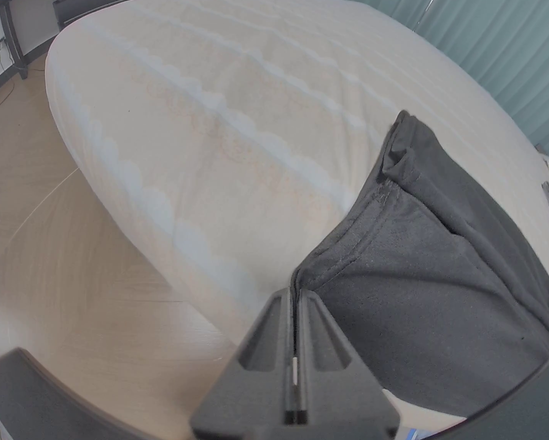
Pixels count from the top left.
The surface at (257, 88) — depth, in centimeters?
14.0 centimeters
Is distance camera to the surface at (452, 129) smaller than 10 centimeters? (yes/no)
No
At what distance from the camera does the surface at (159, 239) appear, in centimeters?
10.2 centimeters
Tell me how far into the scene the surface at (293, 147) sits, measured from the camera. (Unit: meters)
0.125 meters
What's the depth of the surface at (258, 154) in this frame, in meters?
0.118 meters
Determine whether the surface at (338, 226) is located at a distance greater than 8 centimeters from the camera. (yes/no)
Yes
